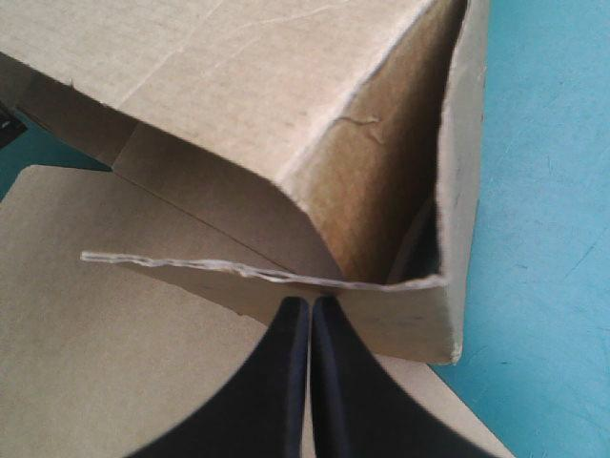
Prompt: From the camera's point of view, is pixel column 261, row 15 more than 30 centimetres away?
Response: No.

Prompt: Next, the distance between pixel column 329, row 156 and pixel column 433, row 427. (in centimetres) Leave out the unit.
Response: 7

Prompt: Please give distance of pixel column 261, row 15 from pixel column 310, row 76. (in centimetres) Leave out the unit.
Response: 3

